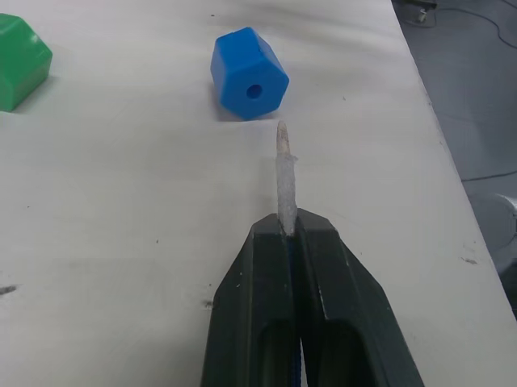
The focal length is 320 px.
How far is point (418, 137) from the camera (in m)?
0.162
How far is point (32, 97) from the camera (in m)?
0.146
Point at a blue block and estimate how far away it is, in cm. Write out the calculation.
Position in the image: (250, 72)
Opposite edges: (231, 32), (263, 115)
Size in pixels = sqrt((263 - 231)^2 + (115 - 32)^2) = 89 px
True size: about 4.0 cm
Depth = focal length * true size / size in pixels = 320 * 4.0 / 89 = 14.4 cm
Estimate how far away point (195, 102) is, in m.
0.155
